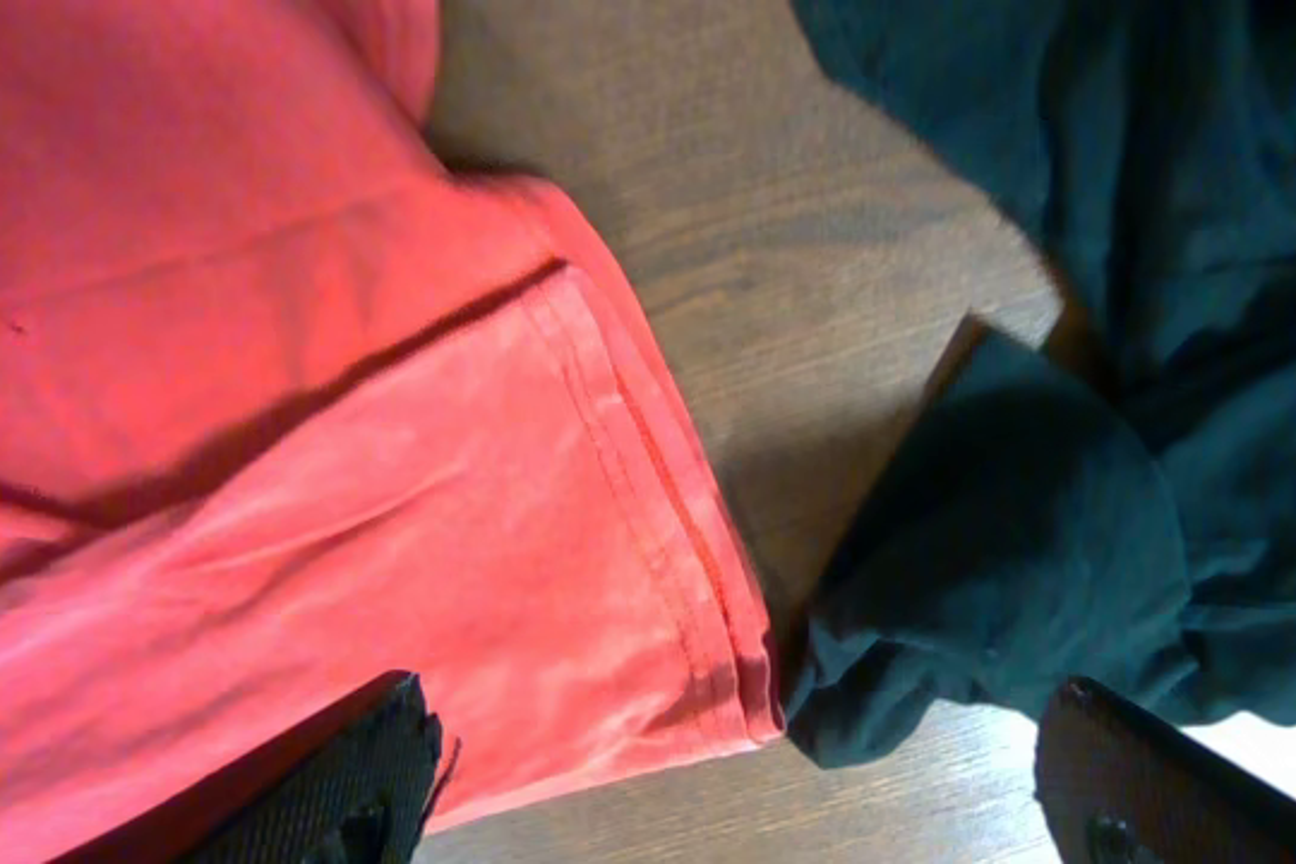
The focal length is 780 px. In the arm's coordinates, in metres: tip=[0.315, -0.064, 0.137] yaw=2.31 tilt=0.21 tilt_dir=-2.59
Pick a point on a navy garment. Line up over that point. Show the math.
Navy garment: pixel (1170, 538)
Going straight down, the gripper lands at: (718, 438)
Offset right in the image ≈ 0.116 m
Offset up in the image ≈ -0.017 m
Image right, in the arm's axes = (cos(yaw), sin(yaw)) = (cos(2.31), sin(2.31)) = (-0.674, 0.739)
Image up, in the arm's axes = (-sin(yaw), cos(yaw)) = (-0.739, -0.674)
Move = offset right · image right + offset up · image up = 0.116 · (-0.674, 0.739) + (-0.017) · (-0.739, -0.674) = (-0.066, 0.097) m
New position = tip + move = (0.315, -0.064) + (-0.066, 0.097) = (0.249, 0.033) m
Length of the move = √((-0.066)² + 0.097²) = 0.117 m
Lined up before moving (within 0.02 m)? 0.117 ≥ 0.02, so no
